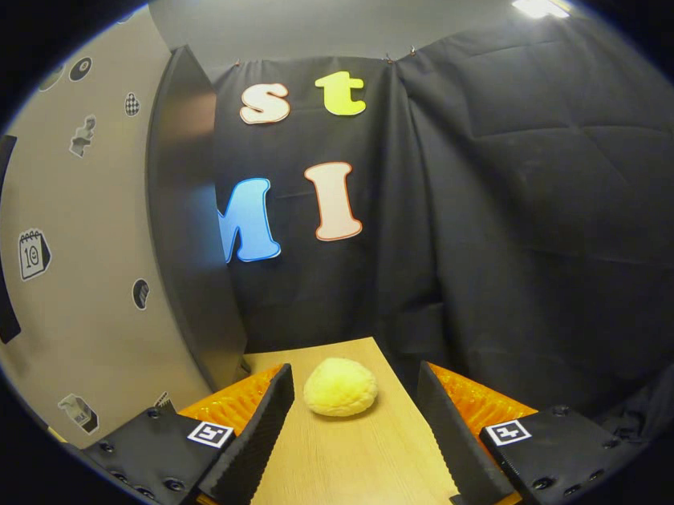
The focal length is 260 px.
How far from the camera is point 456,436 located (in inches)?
2.59

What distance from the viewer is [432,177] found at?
798 mm

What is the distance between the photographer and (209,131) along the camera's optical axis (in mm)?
577

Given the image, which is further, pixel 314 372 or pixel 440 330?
pixel 440 330

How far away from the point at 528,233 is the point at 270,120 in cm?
96.5

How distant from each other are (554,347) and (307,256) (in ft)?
2.773

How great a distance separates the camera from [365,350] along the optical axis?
0.732m

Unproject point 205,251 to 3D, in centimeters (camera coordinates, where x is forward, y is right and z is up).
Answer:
(51.3, -28.8, 0.5)

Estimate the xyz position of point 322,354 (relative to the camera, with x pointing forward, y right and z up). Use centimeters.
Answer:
(74.1, -4.7, -36.0)

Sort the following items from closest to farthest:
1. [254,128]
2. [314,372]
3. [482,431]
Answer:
1. [482,431]
2. [314,372]
3. [254,128]

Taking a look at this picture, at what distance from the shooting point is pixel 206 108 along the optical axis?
1.758ft

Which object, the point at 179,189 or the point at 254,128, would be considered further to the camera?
the point at 254,128

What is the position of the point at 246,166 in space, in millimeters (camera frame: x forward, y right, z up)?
(811, -316, 340)

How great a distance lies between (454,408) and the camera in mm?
81

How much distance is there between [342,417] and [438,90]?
1.176 metres

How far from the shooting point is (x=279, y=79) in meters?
0.854

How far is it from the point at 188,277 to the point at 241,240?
0.409 meters

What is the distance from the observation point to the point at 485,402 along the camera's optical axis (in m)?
0.081

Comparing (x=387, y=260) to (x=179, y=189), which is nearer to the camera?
(x=179, y=189)

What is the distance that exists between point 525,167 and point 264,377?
76.5cm

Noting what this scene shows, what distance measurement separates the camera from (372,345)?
2.468ft

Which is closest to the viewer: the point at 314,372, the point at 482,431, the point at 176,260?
the point at 482,431

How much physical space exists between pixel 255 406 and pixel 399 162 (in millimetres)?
948
